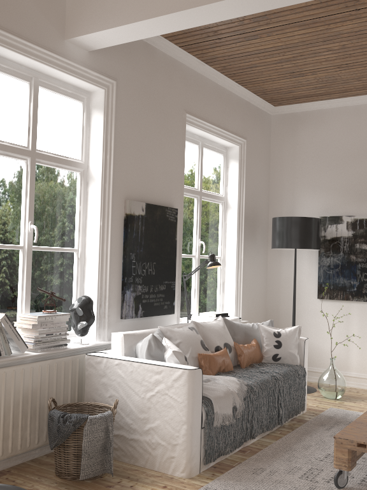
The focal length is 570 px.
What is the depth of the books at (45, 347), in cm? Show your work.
Endpoints: (28, 349), (67, 345)
Actual size ~ 25.7 cm
Size in pixels = sqrt((67 - 28)**2 + (349 - 345)**2) = 39 px
Distance = focal length * actual size / size in pixels = 570 * 25.7 / 39 = 375.6 cm
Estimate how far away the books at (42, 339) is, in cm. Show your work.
Endpoints: (23, 339), (67, 338)
Actual size ~ 29.3 cm
Size in pixels = sqrt((67 - 23)**2 + (339 - 338)**2) = 44 px
Distance = focal length * actual size / size in pixels = 570 * 29.3 / 44 = 379.6 cm
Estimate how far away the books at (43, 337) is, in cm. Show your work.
Endpoints: (22, 337), (69, 336)
Actual size ~ 30.6 cm
Size in pixels = sqrt((69 - 22)**2 + (337 - 336)**2) = 47 px
Distance = focal length * actual size / size in pixels = 570 * 30.6 / 47 = 371.1 cm
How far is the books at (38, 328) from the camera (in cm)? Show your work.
Endpoints: (15, 325), (68, 327)
Actual size ~ 34.9 cm
Size in pixels = sqrt((68 - 15)**2 + (327 - 325)**2) = 53 px
Distance = focal length * actual size / size in pixels = 570 * 34.9 / 53 = 375.3 cm
